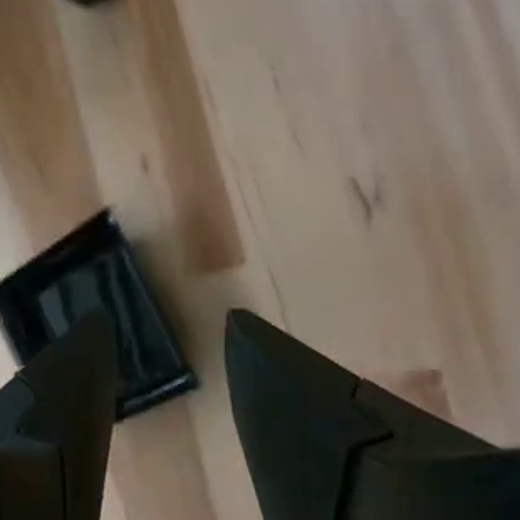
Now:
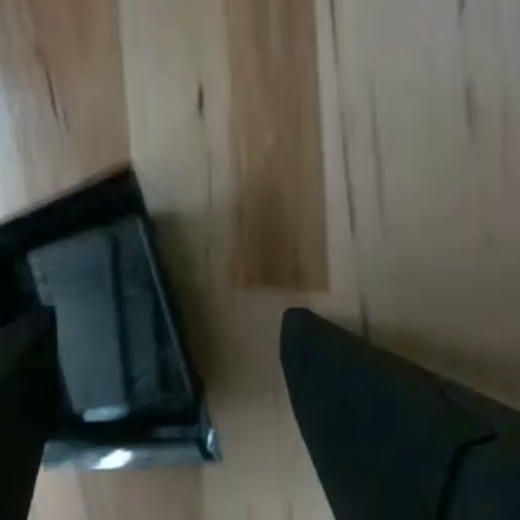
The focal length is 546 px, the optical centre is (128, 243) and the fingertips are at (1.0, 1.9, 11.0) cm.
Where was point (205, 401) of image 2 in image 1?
[187, 361]
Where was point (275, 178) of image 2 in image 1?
[200, 203]
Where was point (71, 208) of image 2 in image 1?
[72, 244]
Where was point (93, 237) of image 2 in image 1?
[86, 267]
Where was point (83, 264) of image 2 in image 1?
[84, 284]
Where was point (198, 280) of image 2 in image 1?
[166, 278]
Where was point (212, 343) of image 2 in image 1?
[183, 321]
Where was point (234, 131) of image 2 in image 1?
[169, 177]
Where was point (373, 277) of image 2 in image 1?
[271, 253]
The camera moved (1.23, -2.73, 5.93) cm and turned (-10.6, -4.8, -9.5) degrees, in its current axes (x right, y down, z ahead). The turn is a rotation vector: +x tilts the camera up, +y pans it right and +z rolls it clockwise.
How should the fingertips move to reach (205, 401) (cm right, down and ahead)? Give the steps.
Match in image 1: (187, 361)
Lens distortion: small
With the camera's turn undone = (187, 361) rotated by (10.6, 4.8, 9.5) degrees = (220, 271)
Disparity in y = 271 − 401 = -130 px
Pixels from centre = 271 − 243 = 28 px
Depth = (focal length × move down − pixels from centre × move ahead) / disparity = (546 × (-2.73) − 28 × 5.93) / (-130) = (-1490.58 − 166.04) / (-130) = -1656.62 / (-130) = 12.7 cm
Right of the camera = (x − centre x) × depth / focal length = (205 − 128) × 12.7 / 546 = 1.8 cm
Down from the camera = (y − centre y) × depth / focal length = (401 − 243) × 12.7 / 546 = 3.7 cm
From the fingertips = (right, down, depth) − fingertips = (1.8, 3.7, 12.7) − (1.0, 1.9, 11.0) = (0.8, 1.8, 1.7) cm
Between the fingers? no
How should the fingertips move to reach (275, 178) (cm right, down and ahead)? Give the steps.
Match in image 1: (200, 203)
Lens distortion: small
With the camera's turn undone = (200, 203) rotated by (10.6, 4.8, 9.5) degrees = (264, 115)
Disparity in y = 115 − 178 = -63 px
Pixels from centre = 115 − 243 = -128 px
Depth = (focal length × move down − pixels from centre × move ahead) / disparity = (546 × (-2.73) − (-128) × 5.93) / (-63) = (-1490.58 − (-759.04)) / (-63) = -731.54 / (-63) = 11.6 cm
Right of the camera = (x − centre x) × depth / focal length = (275 − 128) × 11.6 / 546 = 3.1 cm
Down from the camera = (y − centre y) × depth / focal length = (178 − 243) × 11.6 / 546 = -1.4 cm
From the fingertips = (right, down, depth) − fingertips = (3.1, -1.4, 11.6) − (1.0, 1.9, 11.0) = (2.1, -3.3, 0.6) cm
Between the fingers? no
